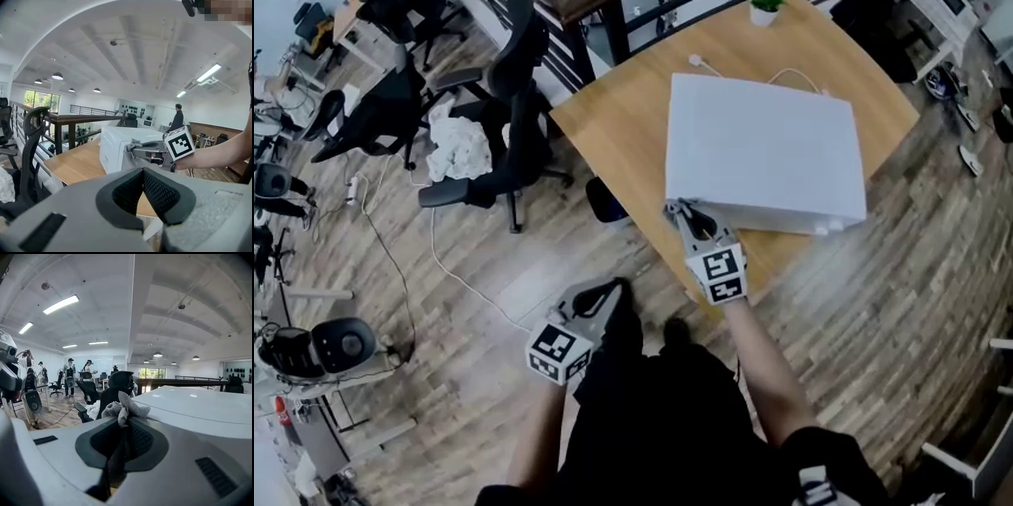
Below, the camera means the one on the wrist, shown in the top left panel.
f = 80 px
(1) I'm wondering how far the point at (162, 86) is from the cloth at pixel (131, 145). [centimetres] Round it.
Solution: 579 cm
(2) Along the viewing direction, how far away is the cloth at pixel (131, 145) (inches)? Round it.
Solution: 11 in
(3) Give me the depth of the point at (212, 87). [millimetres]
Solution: 2341 mm
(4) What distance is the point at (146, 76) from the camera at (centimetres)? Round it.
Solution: 430 cm
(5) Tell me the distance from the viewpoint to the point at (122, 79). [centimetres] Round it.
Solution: 530 cm
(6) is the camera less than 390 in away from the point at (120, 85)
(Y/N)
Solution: Y
